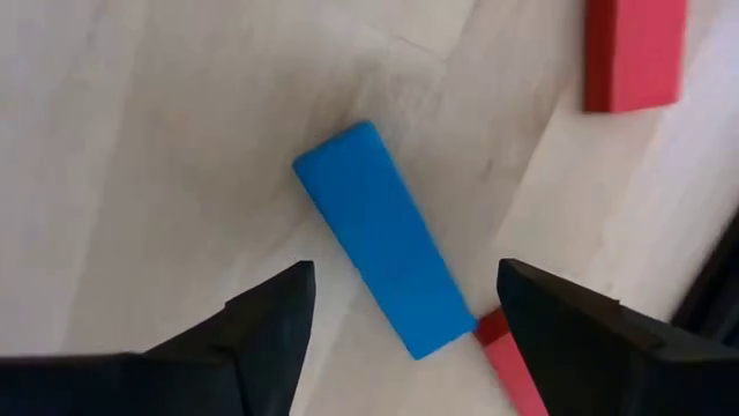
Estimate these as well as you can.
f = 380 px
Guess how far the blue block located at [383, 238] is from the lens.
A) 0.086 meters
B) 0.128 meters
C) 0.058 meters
B
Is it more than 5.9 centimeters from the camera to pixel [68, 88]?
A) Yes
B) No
A
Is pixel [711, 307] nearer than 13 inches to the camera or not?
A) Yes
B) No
A
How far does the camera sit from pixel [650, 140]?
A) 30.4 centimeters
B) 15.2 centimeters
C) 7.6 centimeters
B
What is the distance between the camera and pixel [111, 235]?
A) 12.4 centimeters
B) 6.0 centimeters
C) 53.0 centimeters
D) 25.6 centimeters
A
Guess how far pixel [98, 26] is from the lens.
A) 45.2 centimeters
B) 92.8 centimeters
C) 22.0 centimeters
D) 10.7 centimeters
D
